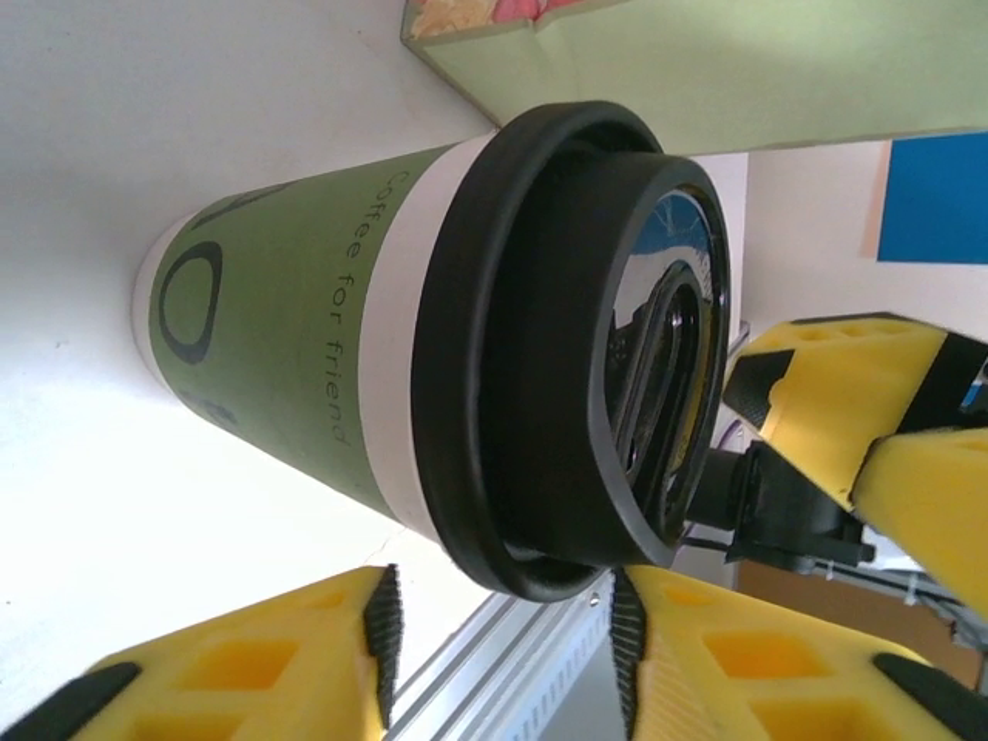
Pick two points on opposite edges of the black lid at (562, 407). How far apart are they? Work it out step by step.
True span: about 7.8 cm
Opposite edges: (538, 600), (600, 103)
Span in pixels = sqrt((600 - 538)^2 + (600 - 103)^2) = 501 px
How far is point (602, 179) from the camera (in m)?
0.086
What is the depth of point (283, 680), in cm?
6.1
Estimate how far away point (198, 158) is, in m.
0.161
